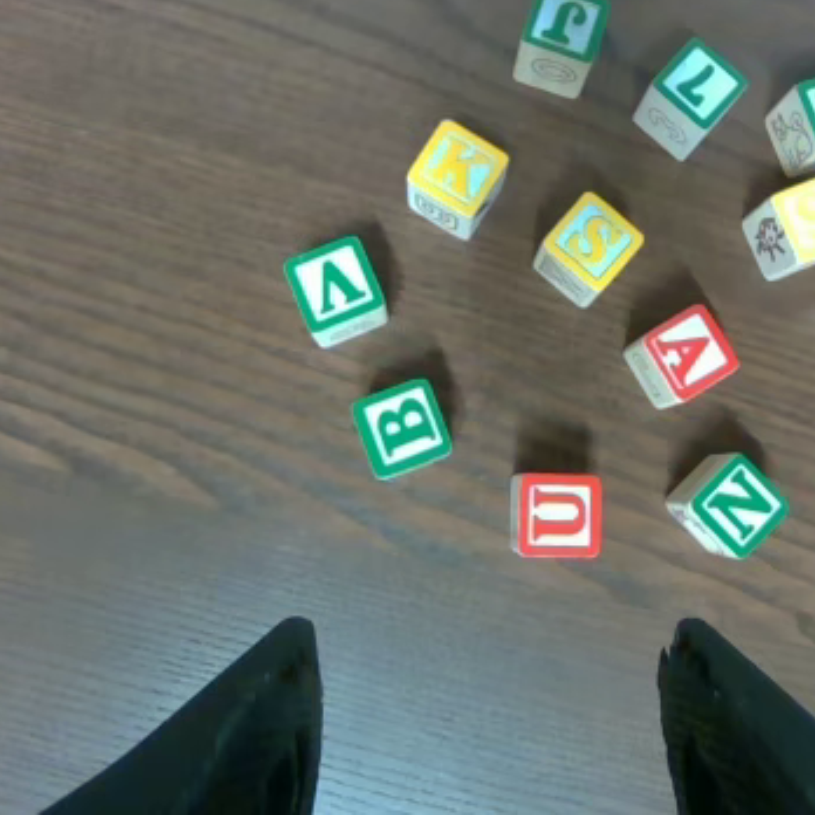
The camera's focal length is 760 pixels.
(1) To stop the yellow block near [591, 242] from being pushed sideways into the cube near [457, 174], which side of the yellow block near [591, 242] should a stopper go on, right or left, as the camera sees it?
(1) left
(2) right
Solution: (1)
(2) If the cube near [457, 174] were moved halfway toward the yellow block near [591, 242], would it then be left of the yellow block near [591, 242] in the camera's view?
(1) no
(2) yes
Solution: (2)
